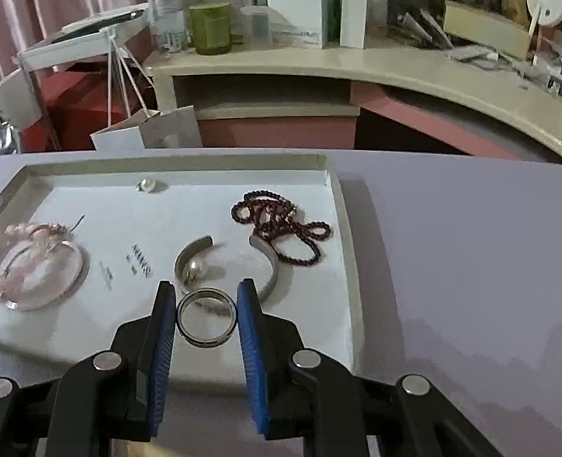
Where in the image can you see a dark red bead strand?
(281, 222)

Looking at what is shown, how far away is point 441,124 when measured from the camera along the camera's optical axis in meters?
0.556

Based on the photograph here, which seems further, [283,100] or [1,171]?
[283,100]

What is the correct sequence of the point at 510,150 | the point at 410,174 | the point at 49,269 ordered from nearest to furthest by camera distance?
1. the point at 49,269
2. the point at 410,174
3. the point at 510,150

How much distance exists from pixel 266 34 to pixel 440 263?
1.879ft

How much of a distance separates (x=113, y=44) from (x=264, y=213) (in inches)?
18.06

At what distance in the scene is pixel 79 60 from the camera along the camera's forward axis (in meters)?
0.523

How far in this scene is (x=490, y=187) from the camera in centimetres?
31.0

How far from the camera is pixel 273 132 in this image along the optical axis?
2.267 feet

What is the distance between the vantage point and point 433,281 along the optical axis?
0.773 feet

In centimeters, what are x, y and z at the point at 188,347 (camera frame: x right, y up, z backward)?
(-5.2, -7.1, -19.9)

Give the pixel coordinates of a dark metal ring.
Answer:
(206, 313)

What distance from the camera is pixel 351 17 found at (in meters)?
0.609

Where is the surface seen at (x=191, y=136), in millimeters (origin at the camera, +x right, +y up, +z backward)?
(-163, 172, -639)

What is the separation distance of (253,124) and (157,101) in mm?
192

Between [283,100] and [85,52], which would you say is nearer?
[85,52]

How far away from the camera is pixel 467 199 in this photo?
0.298 metres

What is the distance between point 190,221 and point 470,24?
775 millimetres

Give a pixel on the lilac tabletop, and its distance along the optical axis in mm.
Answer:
(500, 289), 228 mm

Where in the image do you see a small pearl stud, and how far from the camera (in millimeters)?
(148, 185), 298 millimeters

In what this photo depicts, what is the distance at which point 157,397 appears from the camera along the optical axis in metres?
0.070

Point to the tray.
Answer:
(339, 233)
